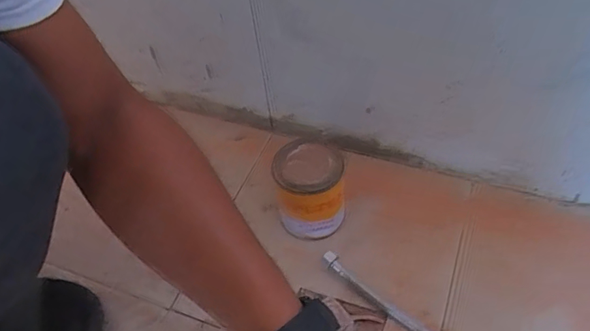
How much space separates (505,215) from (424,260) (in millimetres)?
120

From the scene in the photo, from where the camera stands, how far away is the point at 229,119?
72.2cm

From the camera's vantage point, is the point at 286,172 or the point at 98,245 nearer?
the point at 286,172

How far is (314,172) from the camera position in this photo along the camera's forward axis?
0.506m

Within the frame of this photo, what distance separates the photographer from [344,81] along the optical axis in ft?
1.921

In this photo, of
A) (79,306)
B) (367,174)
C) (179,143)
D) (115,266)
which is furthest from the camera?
(367,174)

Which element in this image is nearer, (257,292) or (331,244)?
(257,292)

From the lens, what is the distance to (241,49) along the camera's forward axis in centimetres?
62.1

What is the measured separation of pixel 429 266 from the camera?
52.2cm

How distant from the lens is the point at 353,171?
0.643m

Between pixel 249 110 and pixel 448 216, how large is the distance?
33.4 cm

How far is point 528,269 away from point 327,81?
33.6 cm

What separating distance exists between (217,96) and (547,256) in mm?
500

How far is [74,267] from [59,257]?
0.084ft

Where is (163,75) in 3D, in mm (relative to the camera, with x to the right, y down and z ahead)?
(-203, -138, 712)

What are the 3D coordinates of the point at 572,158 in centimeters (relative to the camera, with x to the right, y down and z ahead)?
(32.3, -0.9, 51.5)

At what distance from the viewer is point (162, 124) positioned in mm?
343

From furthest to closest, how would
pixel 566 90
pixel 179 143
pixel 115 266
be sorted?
pixel 115 266 > pixel 566 90 > pixel 179 143

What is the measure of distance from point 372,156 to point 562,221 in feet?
0.829

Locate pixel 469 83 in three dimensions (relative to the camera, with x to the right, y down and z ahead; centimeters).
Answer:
(19.4, -9.2, 50.0)

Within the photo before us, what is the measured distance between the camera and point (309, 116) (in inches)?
25.70

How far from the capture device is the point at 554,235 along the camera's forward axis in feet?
1.719
